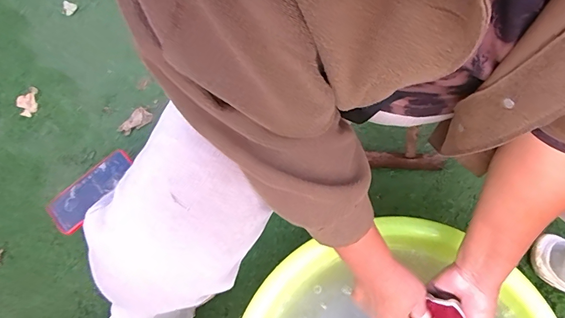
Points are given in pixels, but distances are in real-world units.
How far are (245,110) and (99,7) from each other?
1060 millimetres

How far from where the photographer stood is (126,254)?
0.349 meters

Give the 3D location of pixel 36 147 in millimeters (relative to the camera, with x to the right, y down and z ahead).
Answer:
(-552, -28, 976)

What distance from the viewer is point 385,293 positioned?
453 millimetres

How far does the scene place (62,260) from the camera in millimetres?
863

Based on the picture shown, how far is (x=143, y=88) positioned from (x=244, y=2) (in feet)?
2.807

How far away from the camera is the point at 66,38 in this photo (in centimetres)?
110.4

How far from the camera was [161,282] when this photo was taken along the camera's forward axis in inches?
14.02

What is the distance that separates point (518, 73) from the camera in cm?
22.7

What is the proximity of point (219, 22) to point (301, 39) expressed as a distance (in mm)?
41

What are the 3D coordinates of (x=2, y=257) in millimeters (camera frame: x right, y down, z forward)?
(-567, 202, 894)

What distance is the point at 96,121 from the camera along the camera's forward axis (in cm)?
97.8

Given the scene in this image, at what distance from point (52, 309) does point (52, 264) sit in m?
0.087

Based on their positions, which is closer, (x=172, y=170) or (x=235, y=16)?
(x=235, y=16)

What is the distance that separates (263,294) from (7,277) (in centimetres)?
58.9

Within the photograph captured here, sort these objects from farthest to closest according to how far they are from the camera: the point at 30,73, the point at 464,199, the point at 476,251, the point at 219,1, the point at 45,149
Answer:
the point at 30,73 → the point at 45,149 → the point at 464,199 → the point at 476,251 → the point at 219,1

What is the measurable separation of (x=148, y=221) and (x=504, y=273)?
0.401m

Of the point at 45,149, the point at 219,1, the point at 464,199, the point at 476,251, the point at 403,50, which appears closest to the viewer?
the point at 219,1

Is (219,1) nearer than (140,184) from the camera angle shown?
Yes

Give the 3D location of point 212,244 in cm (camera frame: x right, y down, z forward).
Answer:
(-6.1, 7.7, 36.7)

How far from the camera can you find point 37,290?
85.1 cm

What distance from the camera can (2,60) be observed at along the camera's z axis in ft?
3.631

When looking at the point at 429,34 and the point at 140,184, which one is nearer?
the point at 429,34
